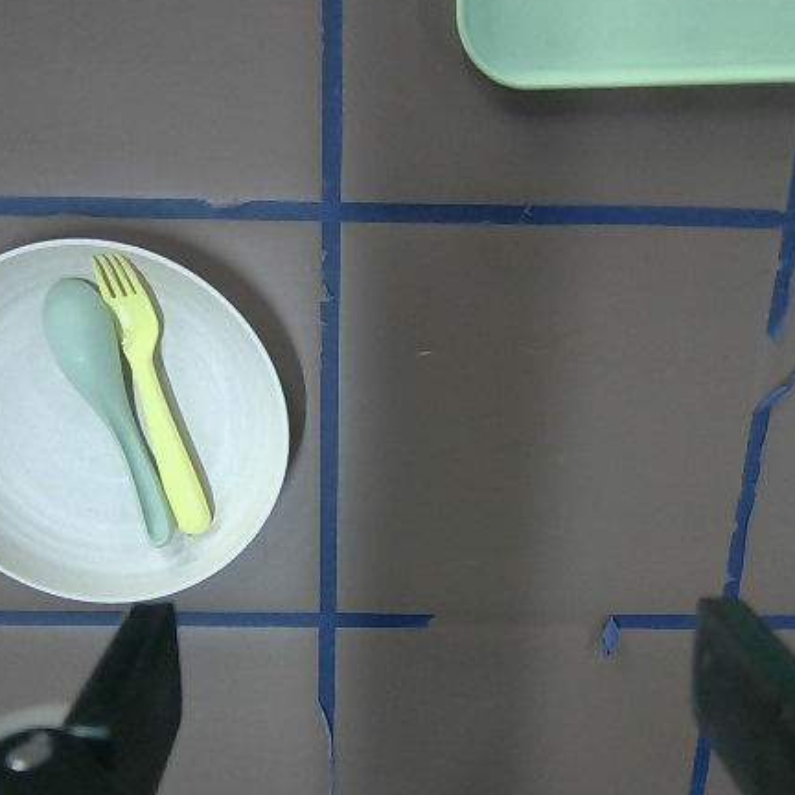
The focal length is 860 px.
Q: Gripper needs clearance from the plate located at (19, 468). Right or left?
A: Right.
Q: Pick the slim pale-yellow plastic fork located at (122, 286) as your reference: is the smooth mint-green tray located at (534, 28) to the left or to the right in the frame?
A: Right.
Q: Which vertical direction in the frame gets the plate located at (19, 468) over to the smooth mint-green tray located at (534, 28)?
A: Up.
Q: Should the gripper go up or down in the frame to approach the slim pale-yellow plastic fork located at (122, 286)?
A: Up.
